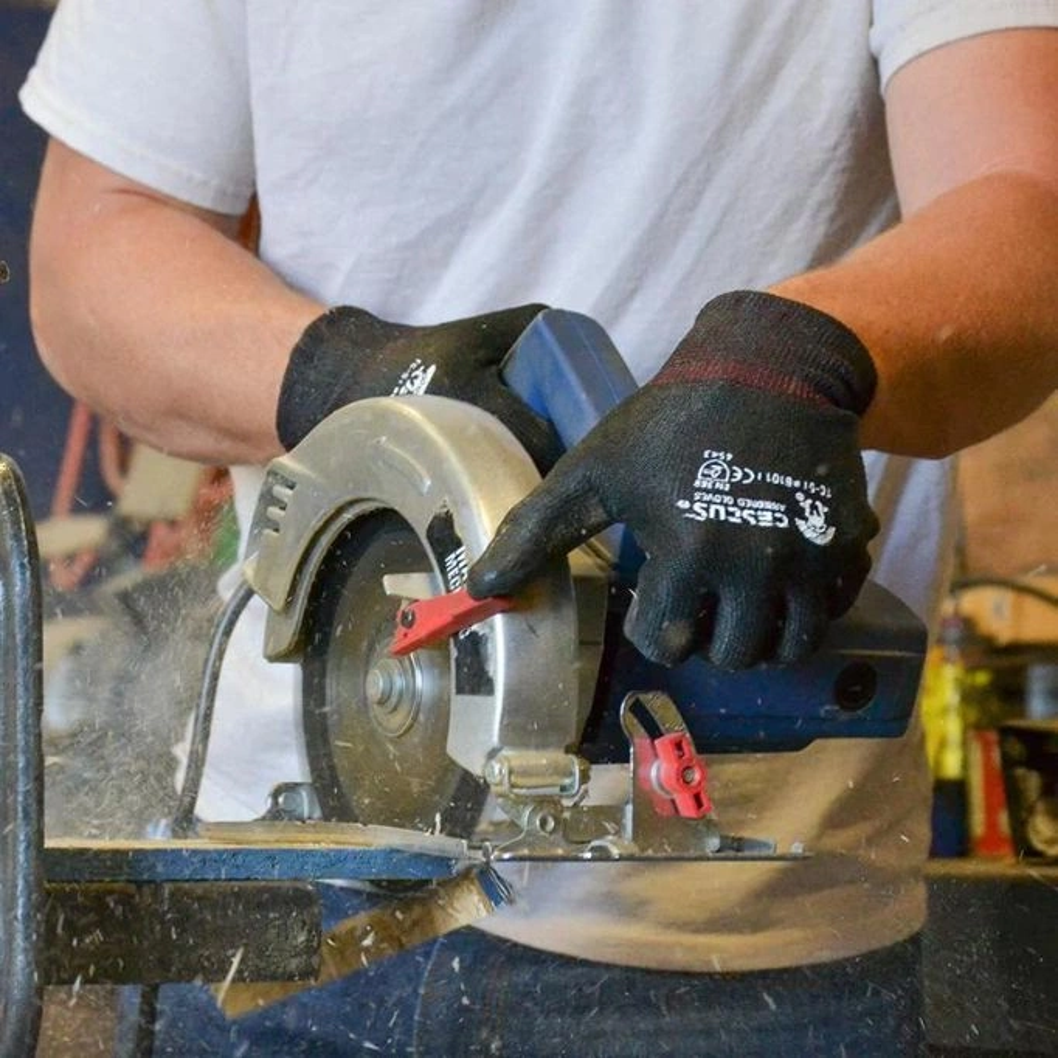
<question>Could you tell me the width of the circular saw at pixel [523, 655], in cm? Tell me briefly.</question>
<answer>Roughly 21.2 cm.</answer>
<question>What gripper opening do I need for the red depth adjustment lever at pixel [442, 618], in cm? Tell me briefly.</question>
<answer>About 1.8 cm, judging by the image.</answer>
<question>Please give distance of the black knit glove at pixel [720, 487] from the red depth adjustment lever at pixel [442, 618]. I need it in cm. Tell me briefly.</question>
<answer>Around 14.1 cm, point to point.</answer>
<question>what length is the glove cuff at pixel [774, 351]
I need it in cm. Tell me briefly.</question>
<answer>My estimate is 7.8 cm.</answer>
<question>6 cm wide hole, the black knit glove at pixel [720, 487] pass or not</question>
<answer>No.</answer>
